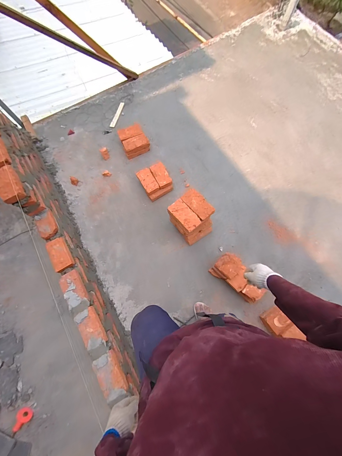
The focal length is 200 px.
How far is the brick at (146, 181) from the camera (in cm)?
151.0
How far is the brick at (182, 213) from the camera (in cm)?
122.4
